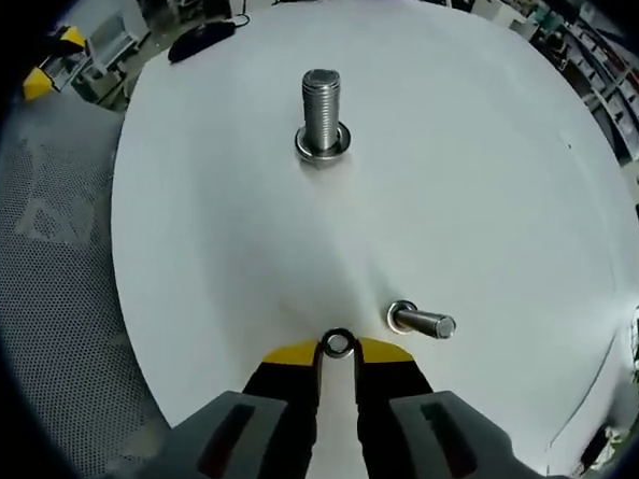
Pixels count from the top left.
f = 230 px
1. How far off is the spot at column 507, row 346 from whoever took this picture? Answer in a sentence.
The spot at column 507, row 346 has a depth from the camera of 0.114 m.
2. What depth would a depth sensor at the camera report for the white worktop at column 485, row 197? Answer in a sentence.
Measured from the camera, the white worktop at column 485, row 197 is 0.143 m away.
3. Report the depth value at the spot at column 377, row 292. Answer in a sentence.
The camera is separated from the spot at column 377, row 292 by 0.130 m.
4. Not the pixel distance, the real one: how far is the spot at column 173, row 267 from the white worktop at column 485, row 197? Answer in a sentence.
The spot at column 173, row 267 and the white worktop at column 485, row 197 sit about 0.241 m from each other.
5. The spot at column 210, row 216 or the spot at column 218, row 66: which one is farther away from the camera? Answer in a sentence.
As for the spot at column 210, row 216 and the spot at column 218, row 66, the farther away is the spot at column 218, row 66.
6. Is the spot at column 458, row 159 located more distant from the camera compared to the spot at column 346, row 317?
Yes.
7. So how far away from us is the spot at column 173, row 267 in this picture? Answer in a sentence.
From the look of it, the spot at column 173, row 267 is 0.137 m from the camera.
